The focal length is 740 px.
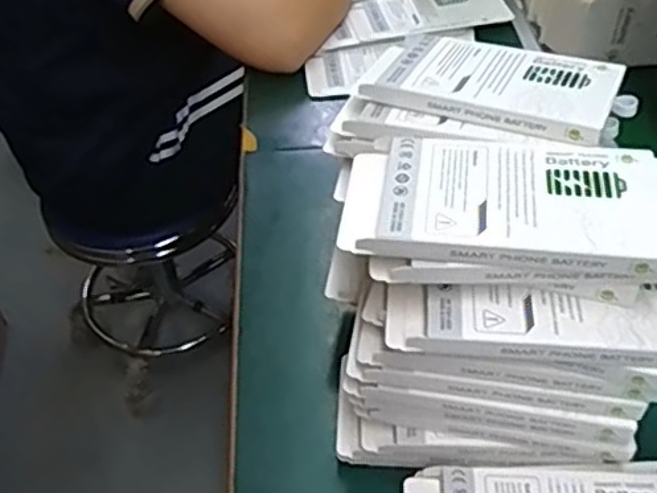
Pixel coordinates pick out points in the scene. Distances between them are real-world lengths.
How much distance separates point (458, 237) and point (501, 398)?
9.9 cm

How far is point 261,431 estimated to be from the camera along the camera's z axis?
485mm

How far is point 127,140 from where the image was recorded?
3.096 feet

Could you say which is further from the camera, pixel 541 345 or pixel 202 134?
pixel 202 134

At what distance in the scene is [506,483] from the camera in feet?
1.34

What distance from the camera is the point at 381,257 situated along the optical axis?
0.36m

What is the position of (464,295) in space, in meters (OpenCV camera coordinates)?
(0.068, 0.024, 0.376)

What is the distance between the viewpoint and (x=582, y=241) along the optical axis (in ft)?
1.12

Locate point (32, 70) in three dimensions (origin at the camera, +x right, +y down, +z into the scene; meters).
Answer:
(-0.376, -0.224, 0.914)

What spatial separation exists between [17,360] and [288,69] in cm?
119.5

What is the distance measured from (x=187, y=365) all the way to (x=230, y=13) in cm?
72.2

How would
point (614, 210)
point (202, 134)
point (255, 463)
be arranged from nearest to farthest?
point (614, 210), point (255, 463), point (202, 134)

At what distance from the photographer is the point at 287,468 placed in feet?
1.53

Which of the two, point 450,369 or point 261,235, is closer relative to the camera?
point 450,369

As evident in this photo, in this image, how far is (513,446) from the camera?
0.42 metres

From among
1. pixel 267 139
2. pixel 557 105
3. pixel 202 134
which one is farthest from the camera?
pixel 202 134

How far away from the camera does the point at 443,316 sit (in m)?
0.37

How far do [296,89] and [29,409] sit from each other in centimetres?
92.5

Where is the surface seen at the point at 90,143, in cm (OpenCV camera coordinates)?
(-31.2, -13.5, 94.9)

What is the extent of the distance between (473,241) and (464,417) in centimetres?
11.6

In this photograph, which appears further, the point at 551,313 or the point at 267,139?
the point at 267,139

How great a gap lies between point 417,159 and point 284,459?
21.2cm

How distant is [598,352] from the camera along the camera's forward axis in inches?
14.03
